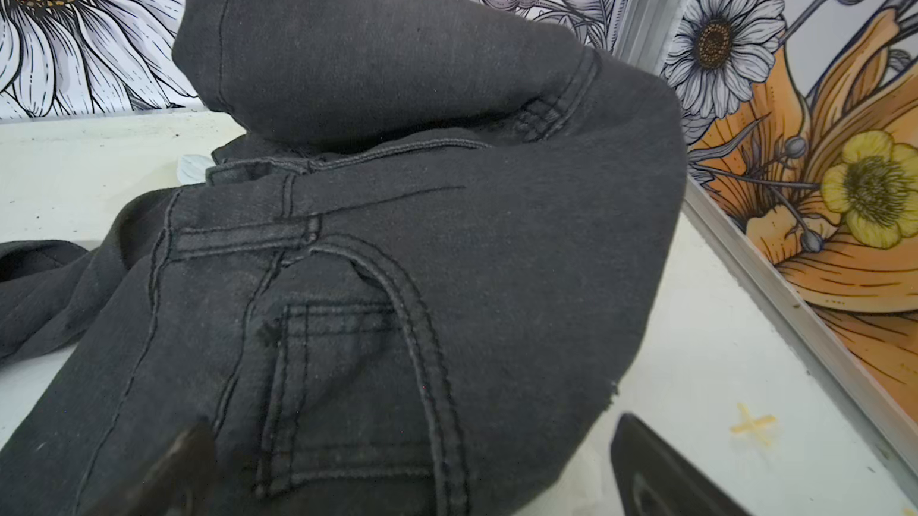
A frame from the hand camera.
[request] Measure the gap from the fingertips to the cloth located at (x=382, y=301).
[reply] 4 cm
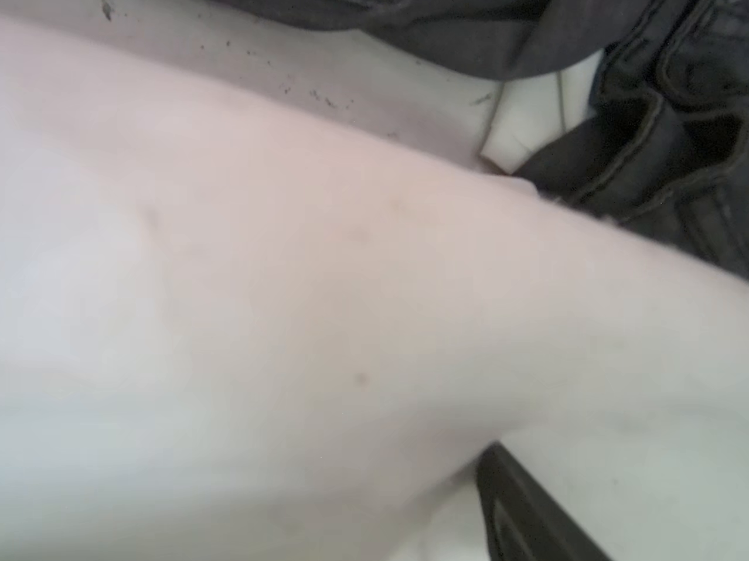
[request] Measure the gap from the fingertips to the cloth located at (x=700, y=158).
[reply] 15 cm
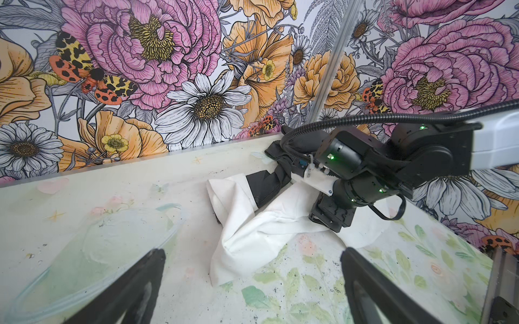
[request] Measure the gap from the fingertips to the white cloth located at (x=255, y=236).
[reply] 23 cm
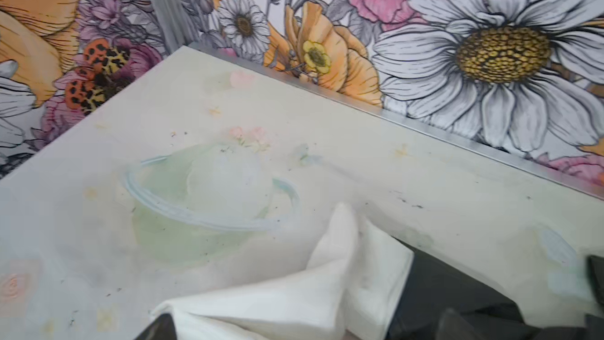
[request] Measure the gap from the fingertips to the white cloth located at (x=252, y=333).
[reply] 16 cm
